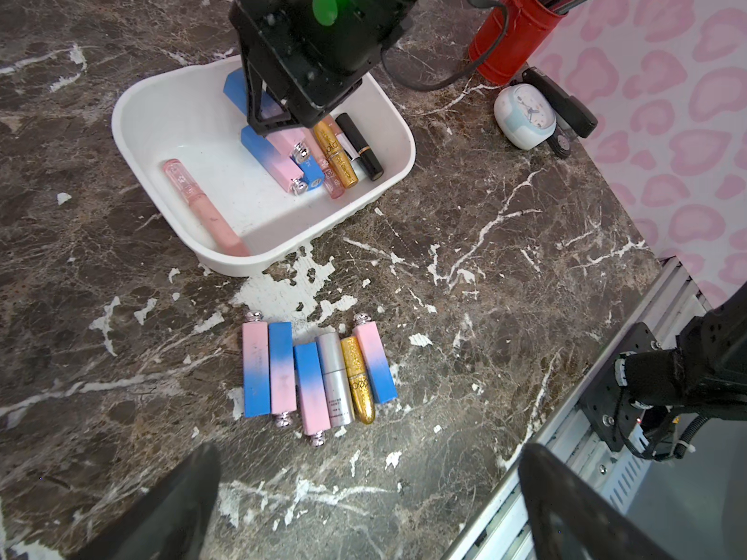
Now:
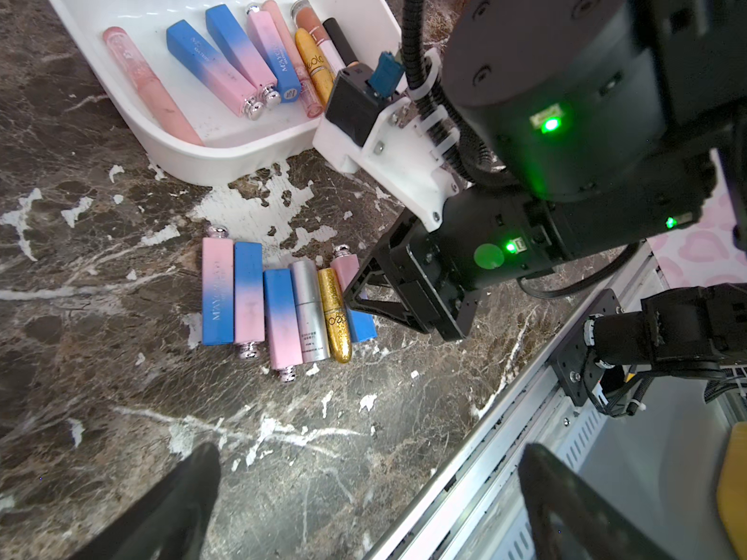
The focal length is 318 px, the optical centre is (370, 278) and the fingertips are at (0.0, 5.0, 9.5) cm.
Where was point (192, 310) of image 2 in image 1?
[235, 385]
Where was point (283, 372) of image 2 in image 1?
[314, 437]
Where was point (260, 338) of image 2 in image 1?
[292, 407]
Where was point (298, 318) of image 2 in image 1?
[325, 386]
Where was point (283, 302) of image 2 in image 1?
[311, 372]
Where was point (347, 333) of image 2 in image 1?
[370, 396]
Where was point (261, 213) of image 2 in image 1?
[290, 292]
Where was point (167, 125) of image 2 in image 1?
[212, 231]
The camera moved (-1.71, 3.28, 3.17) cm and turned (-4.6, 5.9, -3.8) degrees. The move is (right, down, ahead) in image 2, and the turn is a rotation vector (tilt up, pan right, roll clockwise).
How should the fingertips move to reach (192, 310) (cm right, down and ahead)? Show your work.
In image 1: (235, 385)
Lens distortion: small, but non-square pixels can throw off triangulation
Estimated depth ≈ 22.7 cm
Right of the camera ≈ -12.7 cm
Down from the camera ≈ 2.1 cm
From the fingertips = (right, down, depth) − fingertips = (-12.7, 2.1, 22.7) − (0.0, 5.0, 9.5) = (-12.7, -2.9, 13.2) cm
Between the fingers? no
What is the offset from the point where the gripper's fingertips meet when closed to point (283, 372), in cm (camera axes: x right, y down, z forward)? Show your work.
In image 1: (314, 437)
Lens distortion: small, but non-square pixels can throw off triangulation
Estimated depth ≈ 24.6 cm
Right of the camera ≈ -6.6 cm
Down from the camera ≈ 6.8 cm
From the fingertips = (right, down, depth) − fingertips = (-6.6, 6.8, 24.6) − (0.0, 5.0, 9.5) = (-6.6, 1.8, 15.1) cm
Between the fingers? no
